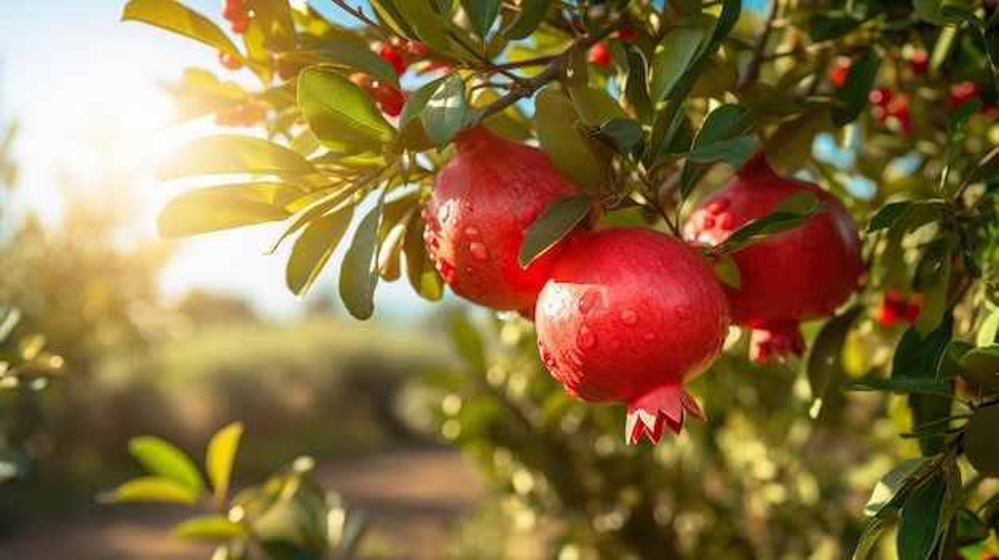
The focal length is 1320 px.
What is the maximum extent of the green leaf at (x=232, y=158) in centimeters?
Around 7.0 cm long.
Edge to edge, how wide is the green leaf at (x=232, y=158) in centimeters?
Looks like 1.9 cm.
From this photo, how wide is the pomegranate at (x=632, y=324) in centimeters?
The pomegranate at (x=632, y=324): about 8.7 cm.
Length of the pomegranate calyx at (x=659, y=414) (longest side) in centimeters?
close to 3.4 cm
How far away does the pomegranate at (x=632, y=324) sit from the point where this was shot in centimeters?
It's about 59.0 cm away.
